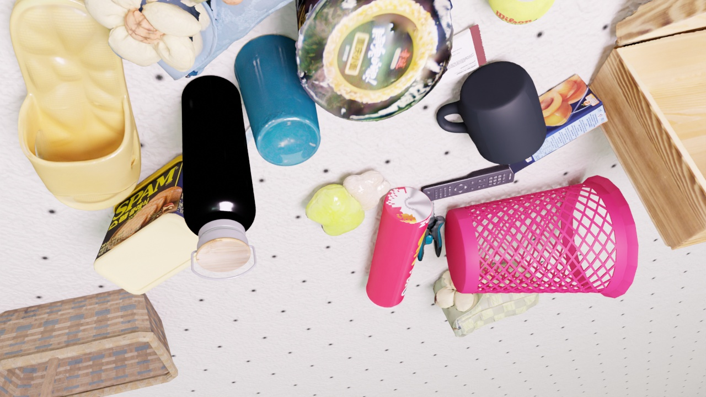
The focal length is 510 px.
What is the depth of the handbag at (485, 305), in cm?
89.6
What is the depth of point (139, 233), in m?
0.539
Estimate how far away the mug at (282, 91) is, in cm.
48.8
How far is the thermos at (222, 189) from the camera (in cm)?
46.4
